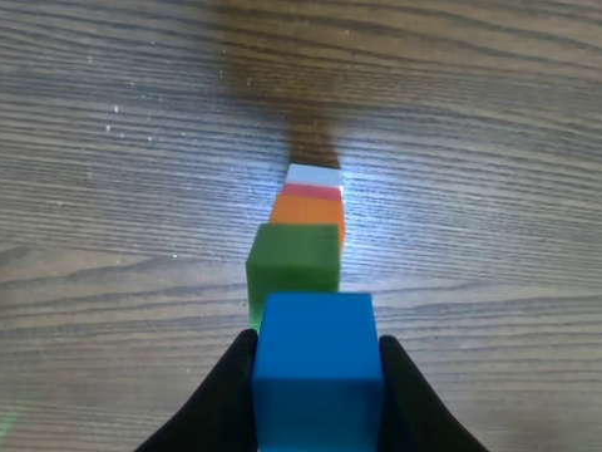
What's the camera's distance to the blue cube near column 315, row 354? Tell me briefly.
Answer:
The camera is 3.1 in from the blue cube near column 315, row 354.
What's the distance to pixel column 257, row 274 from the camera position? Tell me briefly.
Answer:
Maybe 4.5 in.
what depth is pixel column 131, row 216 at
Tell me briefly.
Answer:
I'd say 8.7 in.
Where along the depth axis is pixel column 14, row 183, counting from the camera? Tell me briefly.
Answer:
It's 8.5 in away.
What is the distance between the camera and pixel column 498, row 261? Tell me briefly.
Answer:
I'd estimate 8.7 in.
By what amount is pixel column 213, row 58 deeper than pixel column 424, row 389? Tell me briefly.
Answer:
4.6 in farther.
